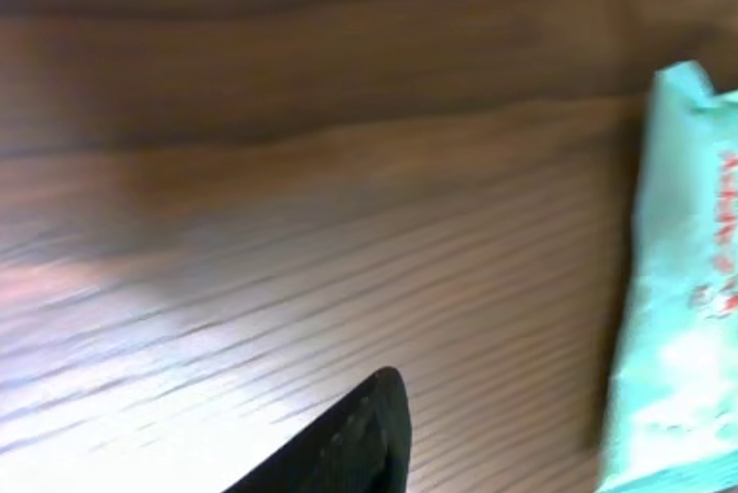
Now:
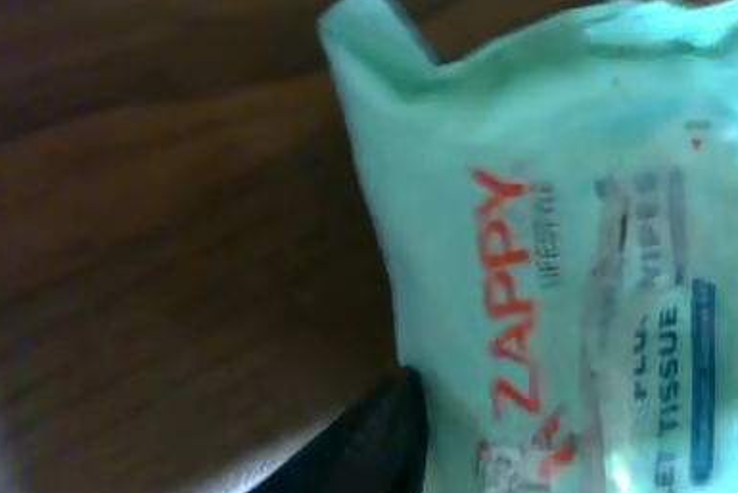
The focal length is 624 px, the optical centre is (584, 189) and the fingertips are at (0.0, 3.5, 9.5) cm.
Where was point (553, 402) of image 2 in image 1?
[736, 271]
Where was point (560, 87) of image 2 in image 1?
out of view
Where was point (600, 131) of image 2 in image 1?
out of view
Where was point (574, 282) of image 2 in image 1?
out of view
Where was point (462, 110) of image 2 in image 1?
[715, 122]
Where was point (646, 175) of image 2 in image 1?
out of view
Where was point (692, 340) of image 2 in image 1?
out of view
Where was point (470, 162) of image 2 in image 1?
[718, 146]
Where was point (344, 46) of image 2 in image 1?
[670, 86]
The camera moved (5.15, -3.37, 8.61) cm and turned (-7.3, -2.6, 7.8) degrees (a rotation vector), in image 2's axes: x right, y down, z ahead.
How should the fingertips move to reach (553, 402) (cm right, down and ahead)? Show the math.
In image 1: (736, 271)
Lens distortion: small
With the camera's turn undone = (736, 271) rotated by (7.3, 2.6, -7.8) degrees = (770, 168)
Shift in y = 168 - 402 = -234 px
Pixels from centre = 168 - 189 = -21 px
Depth = (focal length * move down - pixels from centre * move ahead) / shift = (624 * (-3.37) - (-21) * 8.61) / (-234) = (-2102.88 - (-180.81)) / (-234) = -1922.07 / (-234) = 8.2 cm
Right of the camera = (x - centre x) * depth / focal length = (553 - 584) * 8.2 / 624 = -0.4 cm
Down from the camera = (y - centre y) * depth / focal length = (402 - 189) * 8.2 / 624 = 2.8 cm
From the fingertips = (right, down, depth) - fingertips = (-0.4, 2.8, 8.2) - (0.0, 3.5, 9.5) = (-0.4, -0.7, -1.3) cm
Between the fingers? maybe
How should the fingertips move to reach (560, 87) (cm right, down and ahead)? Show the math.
In image 1: out of view, so can't triangulate
Depth: about 8.6 cm
Right of the camera = (x - centre x) * depth / focal length = (560 - 584) * 8.6 / 624 = -0.3 cm
Down from the camera = (y - centre y) * depth / focal length = (87 - 189) * 8.6 / 624 = -1.4 cm
From the fingertips = (right, down, depth) - fingertips = (-0.3, -1.4, 8.6) - (0.0, 3.5, 9.5) = (-0.3, -4.9, -0.9) cm
Between the fingers? no
